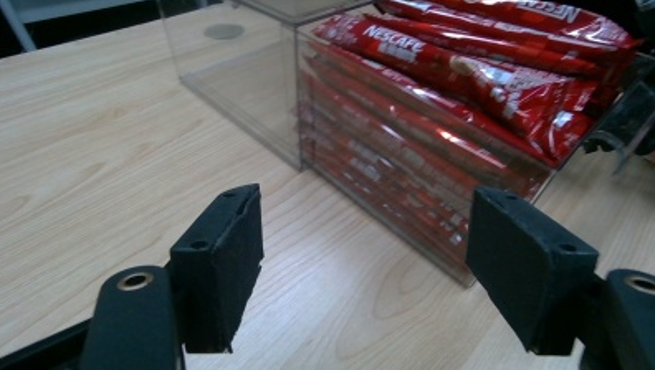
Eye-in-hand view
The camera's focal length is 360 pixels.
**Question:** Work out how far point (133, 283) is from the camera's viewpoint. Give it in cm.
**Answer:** 6.8 cm from the camera.

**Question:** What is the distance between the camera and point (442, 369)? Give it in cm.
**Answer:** That's 17.4 cm.

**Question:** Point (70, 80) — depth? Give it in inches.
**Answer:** It's roughly 14.0 in from the lens.

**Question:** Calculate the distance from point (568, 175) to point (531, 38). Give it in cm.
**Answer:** The distance is about 12.9 cm.

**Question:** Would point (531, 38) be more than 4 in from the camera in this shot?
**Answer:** Yep.

